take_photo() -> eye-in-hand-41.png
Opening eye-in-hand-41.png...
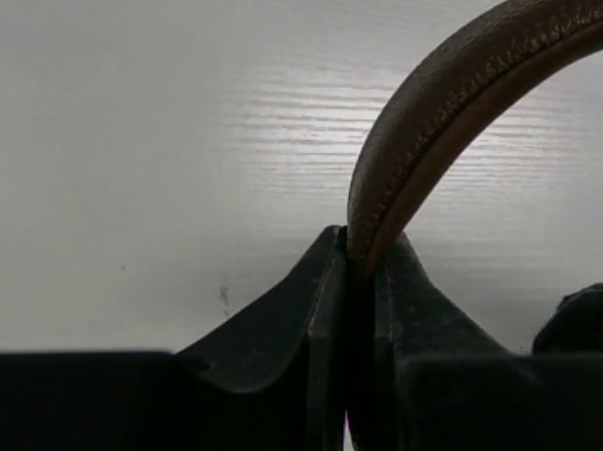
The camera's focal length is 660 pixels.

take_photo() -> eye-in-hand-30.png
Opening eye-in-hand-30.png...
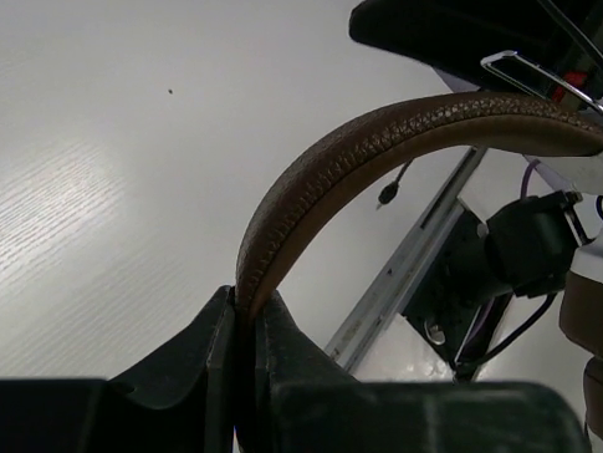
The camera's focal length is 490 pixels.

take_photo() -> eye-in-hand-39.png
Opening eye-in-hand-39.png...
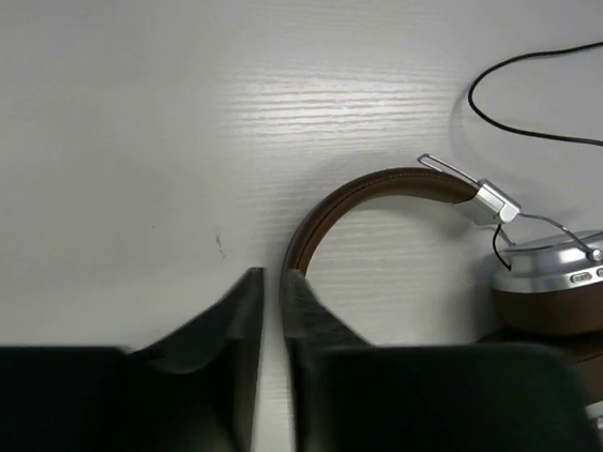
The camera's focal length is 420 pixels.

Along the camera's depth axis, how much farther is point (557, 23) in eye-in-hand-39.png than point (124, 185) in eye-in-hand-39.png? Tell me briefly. by 2.1 inches
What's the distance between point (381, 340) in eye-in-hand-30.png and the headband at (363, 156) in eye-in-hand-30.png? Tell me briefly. Estimated: 14.5 inches.
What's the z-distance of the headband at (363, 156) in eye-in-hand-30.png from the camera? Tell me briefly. I'd estimate 4.6 inches.
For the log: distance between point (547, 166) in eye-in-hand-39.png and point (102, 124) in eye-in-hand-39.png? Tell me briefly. About 11.0 inches apart.
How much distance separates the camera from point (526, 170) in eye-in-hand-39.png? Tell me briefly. Depth: 11.0 inches.
